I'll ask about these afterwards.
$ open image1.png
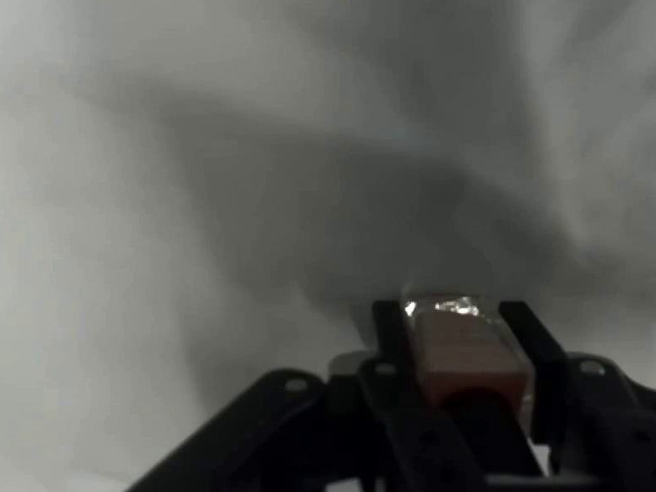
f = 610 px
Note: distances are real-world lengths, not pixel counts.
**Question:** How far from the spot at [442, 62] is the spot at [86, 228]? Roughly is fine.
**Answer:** 4 inches

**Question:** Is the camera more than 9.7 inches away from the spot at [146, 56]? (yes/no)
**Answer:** no

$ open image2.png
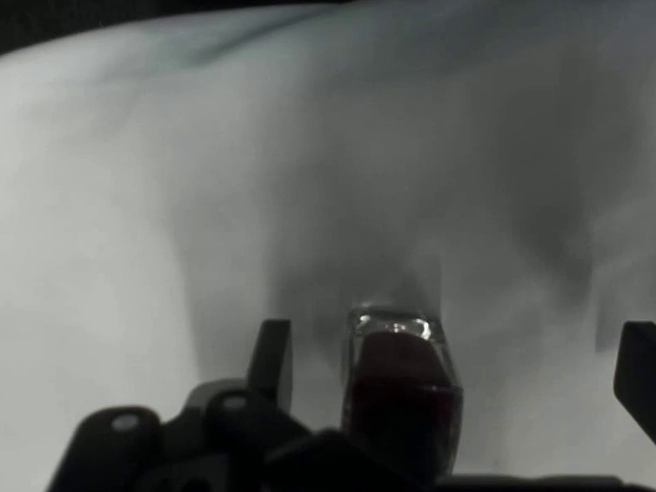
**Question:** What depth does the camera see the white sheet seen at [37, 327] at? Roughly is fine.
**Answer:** 7 inches

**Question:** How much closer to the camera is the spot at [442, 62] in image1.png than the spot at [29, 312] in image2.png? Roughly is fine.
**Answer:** 1 inch

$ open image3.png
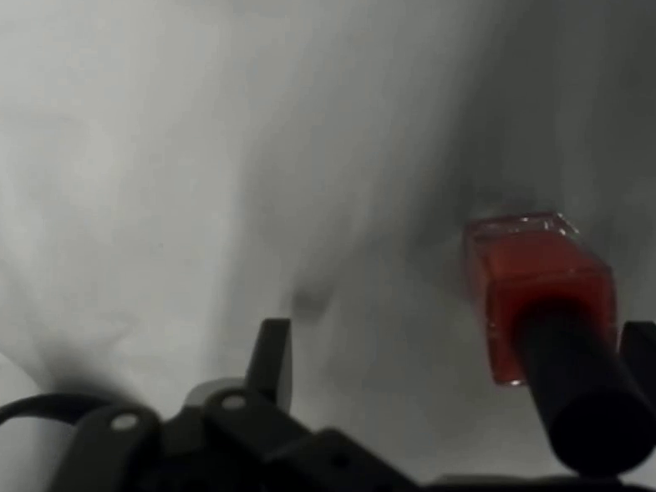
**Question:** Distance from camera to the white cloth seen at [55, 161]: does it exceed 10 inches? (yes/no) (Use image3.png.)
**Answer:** no

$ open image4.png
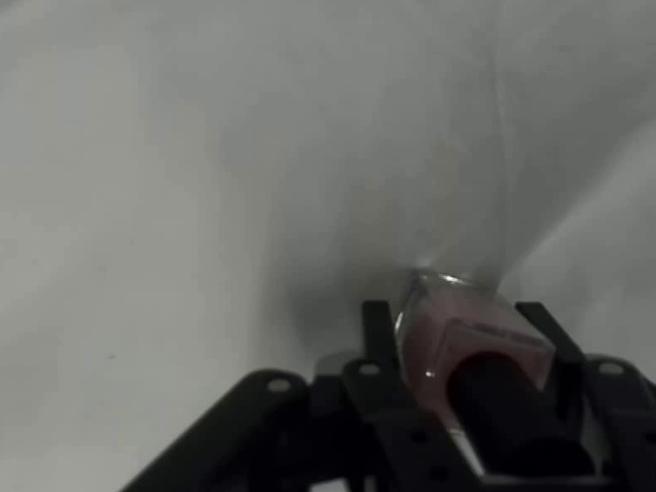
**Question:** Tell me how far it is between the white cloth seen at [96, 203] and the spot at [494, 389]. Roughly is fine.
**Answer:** 4 inches

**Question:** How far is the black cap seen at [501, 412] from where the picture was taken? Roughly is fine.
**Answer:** 5 inches

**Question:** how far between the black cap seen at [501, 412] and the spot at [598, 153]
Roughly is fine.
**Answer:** 4 inches

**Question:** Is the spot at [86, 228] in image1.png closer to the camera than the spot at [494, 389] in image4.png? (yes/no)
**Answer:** no

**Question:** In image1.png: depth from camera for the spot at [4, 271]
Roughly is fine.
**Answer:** 7 inches

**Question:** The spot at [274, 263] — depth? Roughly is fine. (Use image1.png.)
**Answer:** 7 inches

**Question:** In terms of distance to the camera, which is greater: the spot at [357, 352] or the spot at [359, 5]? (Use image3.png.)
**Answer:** the spot at [357, 352]

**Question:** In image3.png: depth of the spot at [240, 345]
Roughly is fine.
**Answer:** 7 inches

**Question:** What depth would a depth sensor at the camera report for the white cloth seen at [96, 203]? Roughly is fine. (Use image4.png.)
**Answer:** 7 inches

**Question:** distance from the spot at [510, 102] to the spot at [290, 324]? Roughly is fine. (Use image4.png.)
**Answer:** 3 inches

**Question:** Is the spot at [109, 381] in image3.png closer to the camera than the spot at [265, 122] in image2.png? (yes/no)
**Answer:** no

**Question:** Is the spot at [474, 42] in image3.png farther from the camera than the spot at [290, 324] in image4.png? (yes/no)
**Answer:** no

